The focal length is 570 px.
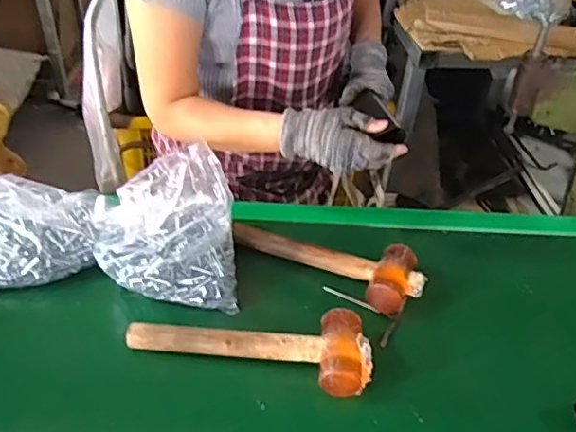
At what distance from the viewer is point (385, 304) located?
71.9 centimetres

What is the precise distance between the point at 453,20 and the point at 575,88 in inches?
15.86

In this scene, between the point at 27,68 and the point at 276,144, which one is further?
the point at 27,68

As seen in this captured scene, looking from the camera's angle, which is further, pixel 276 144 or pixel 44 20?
pixel 44 20

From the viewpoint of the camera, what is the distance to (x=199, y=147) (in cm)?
66.7

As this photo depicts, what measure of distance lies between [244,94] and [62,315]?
1.329 feet

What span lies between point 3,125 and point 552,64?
1.721m

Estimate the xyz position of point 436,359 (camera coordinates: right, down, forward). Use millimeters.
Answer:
(180, 174, 691)

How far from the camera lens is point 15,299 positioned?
73.9cm

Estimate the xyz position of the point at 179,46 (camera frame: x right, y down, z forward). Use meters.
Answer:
(-0.144, -0.225, 0.754)

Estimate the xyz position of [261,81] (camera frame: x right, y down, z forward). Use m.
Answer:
(-0.040, -0.202, 0.850)

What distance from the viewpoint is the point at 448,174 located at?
221.2cm

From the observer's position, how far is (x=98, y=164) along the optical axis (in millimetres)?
1515

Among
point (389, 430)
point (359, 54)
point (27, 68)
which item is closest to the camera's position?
point (389, 430)

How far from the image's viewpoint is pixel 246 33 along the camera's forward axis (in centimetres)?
78.3

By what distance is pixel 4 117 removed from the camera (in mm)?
1953

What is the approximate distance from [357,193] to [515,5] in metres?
0.639

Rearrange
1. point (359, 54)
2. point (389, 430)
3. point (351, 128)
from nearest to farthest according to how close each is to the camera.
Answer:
1. point (389, 430)
2. point (351, 128)
3. point (359, 54)

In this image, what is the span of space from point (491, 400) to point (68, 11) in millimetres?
2390

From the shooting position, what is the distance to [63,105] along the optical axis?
8.465 feet

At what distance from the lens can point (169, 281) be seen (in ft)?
2.326

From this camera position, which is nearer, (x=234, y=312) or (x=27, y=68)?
(x=234, y=312)

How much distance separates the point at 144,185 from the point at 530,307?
0.524m
